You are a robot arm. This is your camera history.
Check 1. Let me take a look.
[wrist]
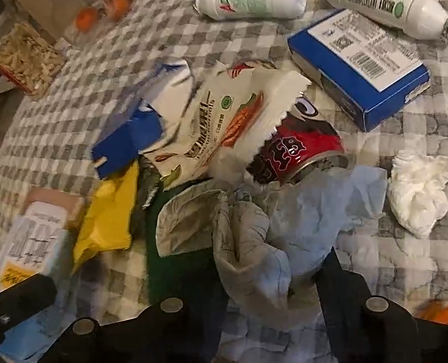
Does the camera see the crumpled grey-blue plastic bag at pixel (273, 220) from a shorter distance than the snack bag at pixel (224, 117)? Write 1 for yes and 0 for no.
1
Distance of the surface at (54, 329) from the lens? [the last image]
The depth of the surface at (54, 329) is 156 millimeters.
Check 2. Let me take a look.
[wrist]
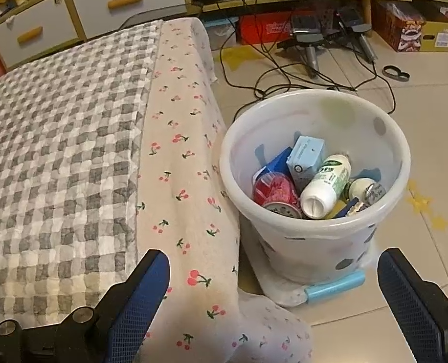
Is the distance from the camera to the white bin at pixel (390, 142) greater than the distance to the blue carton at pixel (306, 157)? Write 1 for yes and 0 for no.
0
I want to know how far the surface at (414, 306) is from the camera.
The depth at the surface at (414, 306) is 70 millimeters.
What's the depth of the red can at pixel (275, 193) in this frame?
The red can at pixel (275, 193) lies at roughly 311 millimeters from the camera.
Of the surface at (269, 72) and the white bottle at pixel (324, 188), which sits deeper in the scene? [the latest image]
Of the surface at (269, 72) and the white bottle at pixel (324, 188), the more remote from the camera is the surface at (269, 72).
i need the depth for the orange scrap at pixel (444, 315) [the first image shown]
In camera coordinates, the orange scrap at pixel (444, 315) has a depth of 102 millimeters.
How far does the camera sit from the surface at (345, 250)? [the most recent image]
The estimated depth of the surface at (345, 250) from the camera is 279 millimeters.
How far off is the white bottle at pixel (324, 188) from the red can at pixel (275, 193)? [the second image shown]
The distance separating the red can at pixel (275, 193) and the white bottle at pixel (324, 188) is roughly 51 millimeters.
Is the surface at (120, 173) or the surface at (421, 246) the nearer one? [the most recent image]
In the comparison between the surface at (120, 173) and the surface at (421, 246), the closer to the camera is the surface at (120, 173).
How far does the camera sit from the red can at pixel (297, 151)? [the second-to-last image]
From the lens, the red can at pixel (297, 151) is about 137 millimeters away.
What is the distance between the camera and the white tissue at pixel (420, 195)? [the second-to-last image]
The estimated depth of the white tissue at pixel (420, 195) from the camera is 127 millimeters.
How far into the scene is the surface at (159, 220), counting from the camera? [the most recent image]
The distance from the camera to the surface at (159, 220) is 254 millimeters.
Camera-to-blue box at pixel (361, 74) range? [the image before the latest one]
Along the camera's viewing axis, the blue box at pixel (361, 74) is 161 millimeters out.
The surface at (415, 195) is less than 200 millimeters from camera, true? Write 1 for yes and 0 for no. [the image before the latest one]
1
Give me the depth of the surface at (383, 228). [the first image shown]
The surface at (383, 228) is at a depth of 145 millimeters.
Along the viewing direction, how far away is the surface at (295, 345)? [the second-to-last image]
The surface at (295, 345) is at a depth of 141 millimeters.
